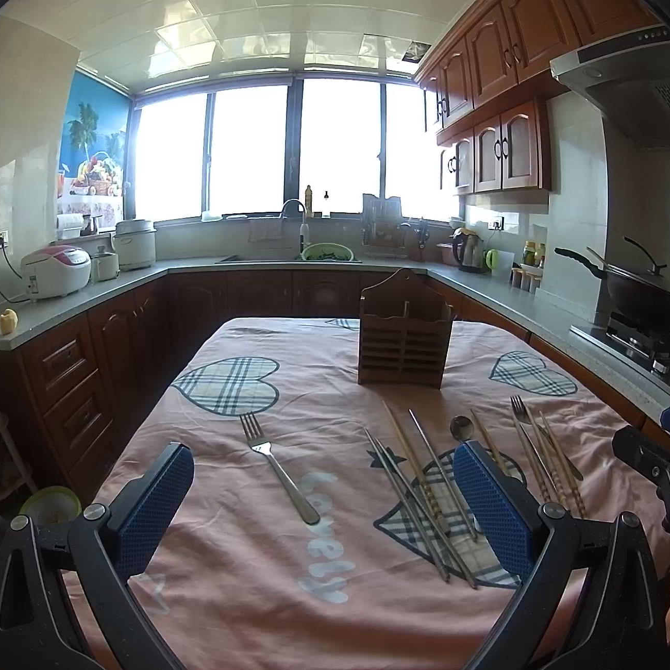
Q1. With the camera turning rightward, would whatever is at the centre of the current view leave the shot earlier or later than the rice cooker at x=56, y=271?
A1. Later

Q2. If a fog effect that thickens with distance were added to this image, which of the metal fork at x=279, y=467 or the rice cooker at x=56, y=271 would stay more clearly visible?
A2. The metal fork

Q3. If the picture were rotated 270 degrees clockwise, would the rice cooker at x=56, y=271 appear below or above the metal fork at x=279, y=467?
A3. Below

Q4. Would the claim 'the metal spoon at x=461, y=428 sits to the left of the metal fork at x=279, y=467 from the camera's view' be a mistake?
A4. Yes

